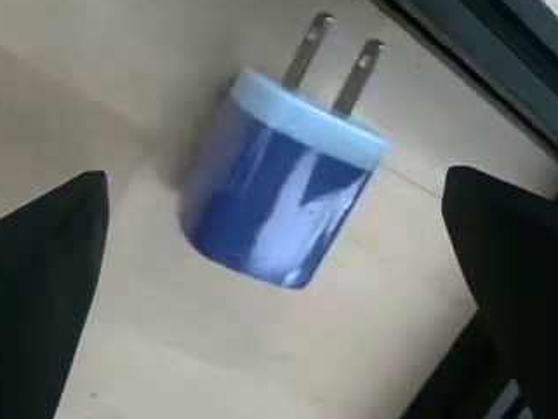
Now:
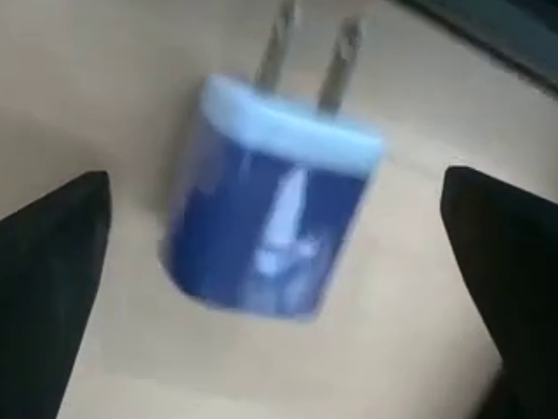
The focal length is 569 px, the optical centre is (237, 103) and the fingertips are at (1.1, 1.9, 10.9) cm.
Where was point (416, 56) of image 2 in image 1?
[417, 77]
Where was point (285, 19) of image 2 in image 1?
[317, 29]
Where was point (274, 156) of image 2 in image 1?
[293, 139]
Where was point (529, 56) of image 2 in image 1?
[511, 91]
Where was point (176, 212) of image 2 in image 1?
[196, 184]
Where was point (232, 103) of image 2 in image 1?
[261, 88]
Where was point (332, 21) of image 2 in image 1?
[357, 36]
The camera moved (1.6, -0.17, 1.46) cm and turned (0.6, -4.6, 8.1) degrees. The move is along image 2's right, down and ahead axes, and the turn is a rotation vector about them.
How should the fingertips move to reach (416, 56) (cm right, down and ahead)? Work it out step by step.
Same point in image 1: (417, 77)
Lens distortion: small
Corrected for the turn = (417, 77) rotated by (-0.6, 4.6, -8.1) degrees = (463, 53)
Parallax in x = 463 − 416 = 47 px
Pixels from centre = 463 − 237 = 226 px
Depth = (focal length × move right − pixels from centre × move ahead) ÷ parallax = (569 × 1.6 − 226 × 1.46) ÷ 47 = (910.4 − 329.96) ÷ 47 = 580.44 ÷ 47 = 12.3 cm
Right of the camera = (x − centre x) × depth ÷ focal length = (416 − 237) × 12.3 ÷ 569 = 3.9 cm
Down from the camera = (y − centre y) × depth ÷ focal length = (56 − 103) × 12.3 ÷ 569 = -1.0 cm
From the fingertips = (right, down, depth) − fingertips = (3.9, -1.0, 12.3) − (1.1, 1.9, 10.9) = (2.8, -2.9, 1.4) cm
Between the fingers? no
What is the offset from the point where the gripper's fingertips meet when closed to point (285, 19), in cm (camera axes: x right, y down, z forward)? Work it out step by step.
Same point in image 1: (317, 29)
Lens distortion: small
Corrected for the turn = (317, 29) rotated by (-0.6, 4.6, -8.1) degrees = (353, 20)
Parallax in x = 353 − 285 = 68 px
Pixels from centre = 353 − 237 = 116 px
Depth = (focal length × move right − pixels from centre × move ahead) ÷ parallax = (569 × 1.6 − 116 × 1.46) ÷ 68 = (910.4 − 169.36) ÷ 68 = 741.04 ÷ 68 = 10.9 cm
Right of the camera = (x − centre x) × depth ÷ focal length = (285 − 237) × 10.9 ÷ 569 = 0.9 cm
Down from the camera = (y − centre y) × depth ÷ focal length = (19 − 103) × 10.9 ÷ 569 = -1.6 cm
From the fingertips = (right, down, depth) − fingertips = (0.9, -1.6, 10.9) − (1.1, 1.9, 10.9) = (-0.2, -3.5, 0.0) cm
Between the fingers? no
